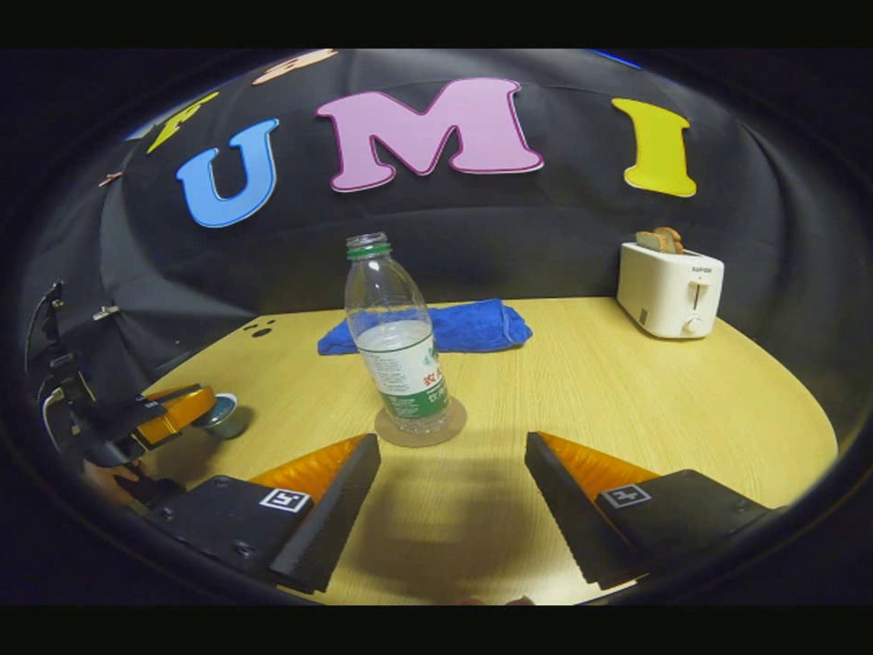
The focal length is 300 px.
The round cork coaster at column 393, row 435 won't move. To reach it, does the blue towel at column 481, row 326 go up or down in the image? Down.
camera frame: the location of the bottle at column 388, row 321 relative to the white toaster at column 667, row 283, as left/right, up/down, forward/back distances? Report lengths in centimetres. Left: 41.0 cm / down: 10.7 cm / back: 16.1 cm.
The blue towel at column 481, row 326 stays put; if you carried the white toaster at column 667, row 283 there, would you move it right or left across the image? Left.
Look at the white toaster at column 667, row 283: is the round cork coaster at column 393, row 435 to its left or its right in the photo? Left.
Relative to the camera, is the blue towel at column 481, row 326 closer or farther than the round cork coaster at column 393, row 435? Farther.
